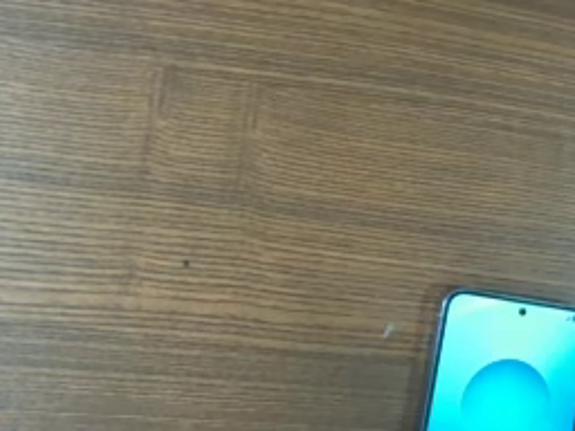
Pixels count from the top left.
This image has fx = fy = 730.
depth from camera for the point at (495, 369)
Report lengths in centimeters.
29.7 cm.
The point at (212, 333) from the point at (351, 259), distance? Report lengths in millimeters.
63 mm.
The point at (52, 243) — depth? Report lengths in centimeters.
27.9 cm.
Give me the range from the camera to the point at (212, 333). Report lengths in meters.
0.288 m.
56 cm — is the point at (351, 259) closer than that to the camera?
Yes.
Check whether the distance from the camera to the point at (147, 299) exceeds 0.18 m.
Yes.
